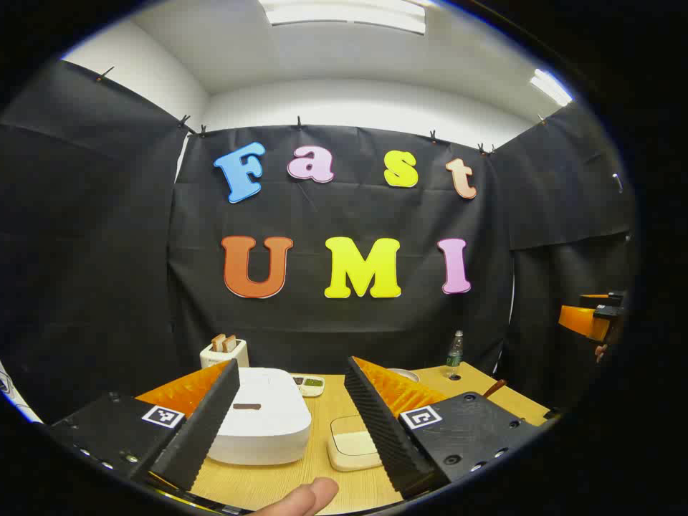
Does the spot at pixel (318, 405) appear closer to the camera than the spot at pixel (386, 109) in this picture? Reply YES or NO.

YES.

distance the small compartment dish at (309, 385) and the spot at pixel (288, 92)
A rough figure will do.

2022 mm.

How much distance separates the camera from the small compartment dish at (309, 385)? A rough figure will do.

707 mm.

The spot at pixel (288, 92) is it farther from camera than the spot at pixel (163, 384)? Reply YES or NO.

YES.

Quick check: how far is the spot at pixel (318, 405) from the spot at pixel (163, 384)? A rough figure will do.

733 mm.

